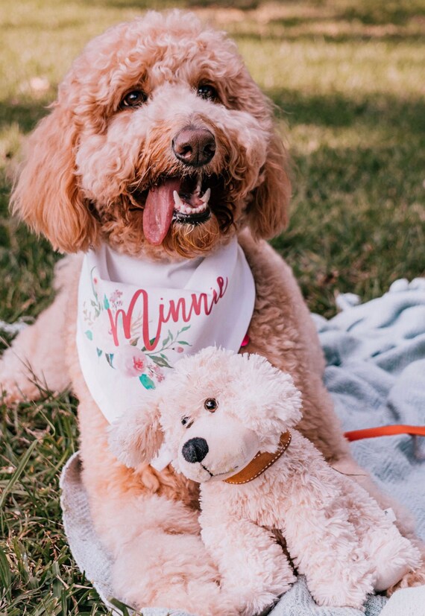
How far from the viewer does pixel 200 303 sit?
221 centimetres

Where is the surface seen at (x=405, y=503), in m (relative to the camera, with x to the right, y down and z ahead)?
(0.62, 0.63, 2.33)

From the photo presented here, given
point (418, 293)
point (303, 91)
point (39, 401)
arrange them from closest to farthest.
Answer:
point (39, 401)
point (418, 293)
point (303, 91)

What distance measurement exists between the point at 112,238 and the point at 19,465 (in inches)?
31.7

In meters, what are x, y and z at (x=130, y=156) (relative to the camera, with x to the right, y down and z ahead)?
(-0.23, -0.42, 2.00)

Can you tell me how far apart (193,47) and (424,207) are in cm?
261

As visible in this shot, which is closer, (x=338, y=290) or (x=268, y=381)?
(x=268, y=381)

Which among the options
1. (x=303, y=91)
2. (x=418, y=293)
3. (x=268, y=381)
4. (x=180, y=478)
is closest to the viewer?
(x=268, y=381)

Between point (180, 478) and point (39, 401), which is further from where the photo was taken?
point (39, 401)

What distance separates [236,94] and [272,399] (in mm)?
1107

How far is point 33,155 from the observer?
2.30m

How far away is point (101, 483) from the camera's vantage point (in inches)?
83.3

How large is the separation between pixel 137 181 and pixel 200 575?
105 cm

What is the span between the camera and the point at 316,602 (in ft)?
5.70

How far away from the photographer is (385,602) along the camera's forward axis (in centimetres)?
176

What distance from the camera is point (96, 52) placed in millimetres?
2195

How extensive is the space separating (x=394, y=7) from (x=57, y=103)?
12.1 metres

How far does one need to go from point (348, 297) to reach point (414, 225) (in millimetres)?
897

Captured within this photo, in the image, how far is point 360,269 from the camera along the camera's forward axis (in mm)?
3826

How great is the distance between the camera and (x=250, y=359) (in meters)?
1.75

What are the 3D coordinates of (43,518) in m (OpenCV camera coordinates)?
(-0.51, 0.64, 2.21)

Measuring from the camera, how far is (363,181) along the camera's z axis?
4879 mm

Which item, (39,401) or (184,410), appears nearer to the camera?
(184,410)
